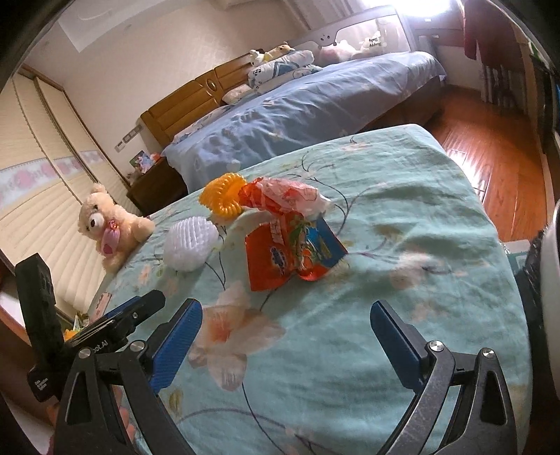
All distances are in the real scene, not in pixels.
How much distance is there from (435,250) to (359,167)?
0.504 feet

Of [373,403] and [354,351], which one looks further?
[354,351]

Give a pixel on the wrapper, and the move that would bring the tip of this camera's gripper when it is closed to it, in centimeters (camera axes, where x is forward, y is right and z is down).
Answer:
(283, 196), offset (9.1, -0.2, -8.2)

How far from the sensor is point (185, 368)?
0.169m

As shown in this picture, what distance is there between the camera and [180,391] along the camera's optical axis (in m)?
0.151

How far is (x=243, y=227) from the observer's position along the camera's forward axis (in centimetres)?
28.3

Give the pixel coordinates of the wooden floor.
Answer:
[490, 147]

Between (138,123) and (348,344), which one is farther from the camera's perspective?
(138,123)

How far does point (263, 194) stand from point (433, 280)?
19.6cm

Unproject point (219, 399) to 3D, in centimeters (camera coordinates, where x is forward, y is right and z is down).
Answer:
(13.5, -5.3, 13.0)

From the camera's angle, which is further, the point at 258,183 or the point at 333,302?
the point at 258,183

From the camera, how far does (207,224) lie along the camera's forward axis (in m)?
0.251

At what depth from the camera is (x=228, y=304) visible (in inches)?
8.00

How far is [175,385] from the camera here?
157 mm

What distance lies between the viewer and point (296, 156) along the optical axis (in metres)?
0.349

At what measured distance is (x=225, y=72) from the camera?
1955mm

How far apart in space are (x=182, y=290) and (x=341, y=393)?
22.4 centimetres

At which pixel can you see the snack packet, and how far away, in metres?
(290, 252), 0.180 metres

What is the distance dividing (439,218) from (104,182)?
7.169 feet

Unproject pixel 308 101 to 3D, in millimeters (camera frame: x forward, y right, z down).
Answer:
(574, 75, -437)
